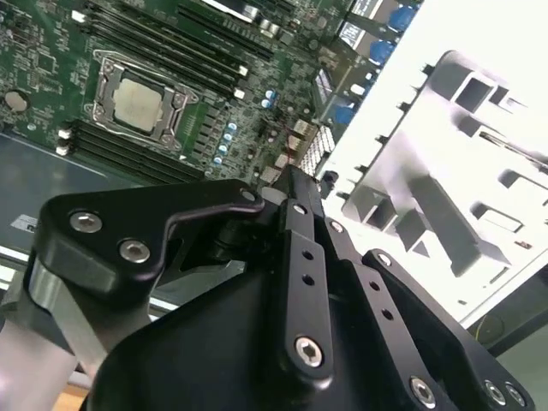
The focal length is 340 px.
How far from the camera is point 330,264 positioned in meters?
0.112

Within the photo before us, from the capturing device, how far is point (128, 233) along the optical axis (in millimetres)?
77

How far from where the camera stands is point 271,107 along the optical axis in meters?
0.332

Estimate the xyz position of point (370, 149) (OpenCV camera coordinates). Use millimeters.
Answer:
(107, -59, 373)

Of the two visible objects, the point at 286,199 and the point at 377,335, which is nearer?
the point at 377,335

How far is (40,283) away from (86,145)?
32.8 cm

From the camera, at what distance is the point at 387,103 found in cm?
17.8

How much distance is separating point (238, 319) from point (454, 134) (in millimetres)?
355

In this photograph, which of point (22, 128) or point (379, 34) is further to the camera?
point (22, 128)

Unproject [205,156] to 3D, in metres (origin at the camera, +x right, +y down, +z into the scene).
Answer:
(-0.072, -0.050, 0.363)

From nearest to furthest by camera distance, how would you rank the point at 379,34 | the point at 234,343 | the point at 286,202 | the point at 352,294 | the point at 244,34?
1. the point at 234,343
2. the point at 352,294
3. the point at 286,202
4. the point at 379,34
5. the point at 244,34

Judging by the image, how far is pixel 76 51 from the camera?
0.312 metres

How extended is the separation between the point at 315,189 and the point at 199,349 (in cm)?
10.3

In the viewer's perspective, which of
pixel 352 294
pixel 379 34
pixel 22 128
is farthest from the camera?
pixel 22 128

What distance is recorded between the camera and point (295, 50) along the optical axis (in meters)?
0.305

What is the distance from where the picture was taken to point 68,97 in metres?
0.334

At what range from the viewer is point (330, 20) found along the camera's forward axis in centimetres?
29.1

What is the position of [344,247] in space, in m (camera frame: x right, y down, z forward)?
(0.025, 0.016, 0.119)

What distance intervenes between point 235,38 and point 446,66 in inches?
7.82

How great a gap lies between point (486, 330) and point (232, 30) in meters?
2.017

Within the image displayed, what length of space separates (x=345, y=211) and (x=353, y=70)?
22.5 centimetres

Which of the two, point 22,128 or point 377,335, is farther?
point 22,128

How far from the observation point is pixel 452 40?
31.2 centimetres
